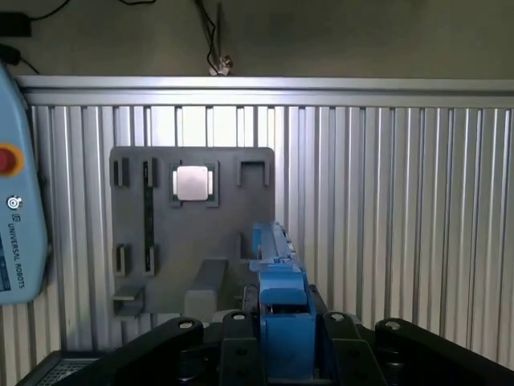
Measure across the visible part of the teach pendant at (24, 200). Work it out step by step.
Physical size ≈ 24.1 cm
Endpoints: (24, 100), (24, 302)
Size in the image = 302 - 100 = 202 px
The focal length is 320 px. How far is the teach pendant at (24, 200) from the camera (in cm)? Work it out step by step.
Depth = focal length · physical size / size in the image = 320 · 24.1 / 202 = 38.2 cm
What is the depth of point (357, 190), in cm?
41.6
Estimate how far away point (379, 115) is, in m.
0.415
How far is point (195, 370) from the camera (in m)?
0.098
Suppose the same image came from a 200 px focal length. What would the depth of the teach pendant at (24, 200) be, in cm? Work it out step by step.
Depth = focal length · physical size / size in the image = 200 · 24.1 / 202 = 23.9 cm
